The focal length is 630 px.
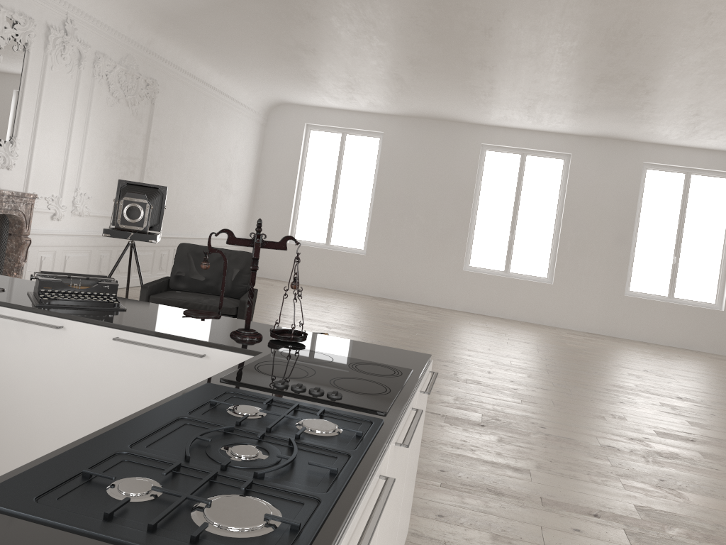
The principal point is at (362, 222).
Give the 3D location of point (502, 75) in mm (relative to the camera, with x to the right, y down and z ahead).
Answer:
(1982, -2085, 8914)

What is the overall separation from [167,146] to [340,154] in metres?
4.50

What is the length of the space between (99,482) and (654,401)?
270 inches

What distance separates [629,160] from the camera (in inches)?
482

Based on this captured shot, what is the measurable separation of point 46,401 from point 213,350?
29.1 inches

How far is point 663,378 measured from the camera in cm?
826

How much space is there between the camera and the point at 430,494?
3432 mm

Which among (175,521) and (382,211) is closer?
(175,521)

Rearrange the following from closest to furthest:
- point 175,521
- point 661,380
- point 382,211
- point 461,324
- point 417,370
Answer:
point 175,521 < point 417,370 < point 661,380 < point 461,324 < point 382,211

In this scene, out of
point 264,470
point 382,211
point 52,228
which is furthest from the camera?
point 382,211

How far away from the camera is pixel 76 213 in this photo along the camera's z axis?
7.91m

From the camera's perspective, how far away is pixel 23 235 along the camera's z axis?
6.50 m

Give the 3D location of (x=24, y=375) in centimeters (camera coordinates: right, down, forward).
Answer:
(-135, 61, 250)

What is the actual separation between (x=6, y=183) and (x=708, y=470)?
23.3 ft

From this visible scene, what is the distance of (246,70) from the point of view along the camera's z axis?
36.1ft

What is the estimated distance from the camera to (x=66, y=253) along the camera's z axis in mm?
7889

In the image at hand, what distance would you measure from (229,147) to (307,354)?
10.2 metres

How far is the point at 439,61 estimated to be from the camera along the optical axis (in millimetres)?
8673

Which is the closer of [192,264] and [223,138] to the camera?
[192,264]

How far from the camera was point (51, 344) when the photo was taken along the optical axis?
8.14 ft

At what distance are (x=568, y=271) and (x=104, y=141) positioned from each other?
345 inches

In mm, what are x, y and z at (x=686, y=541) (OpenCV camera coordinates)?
(1715, 1688, 3322)

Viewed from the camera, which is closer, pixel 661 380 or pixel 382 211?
pixel 661 380
